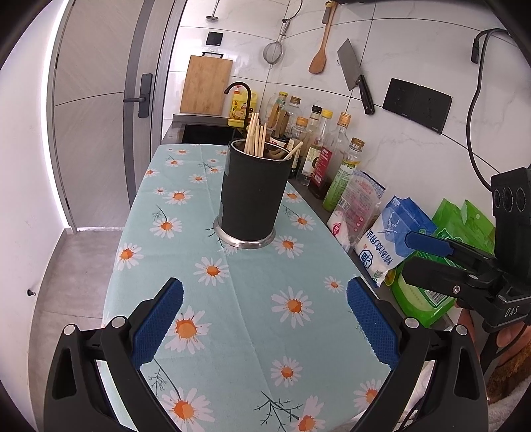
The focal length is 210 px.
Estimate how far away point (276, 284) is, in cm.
31.2
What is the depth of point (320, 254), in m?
0.389
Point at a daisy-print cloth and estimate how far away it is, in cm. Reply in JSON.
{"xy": [264, 341], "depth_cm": 23.1}
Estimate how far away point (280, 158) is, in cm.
35.0
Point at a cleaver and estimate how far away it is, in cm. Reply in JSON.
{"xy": [349, 63], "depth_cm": 44.4}
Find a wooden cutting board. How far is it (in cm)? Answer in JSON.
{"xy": [207, 74], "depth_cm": 91.5}
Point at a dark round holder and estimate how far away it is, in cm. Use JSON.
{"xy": [253, 186], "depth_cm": 29.9}
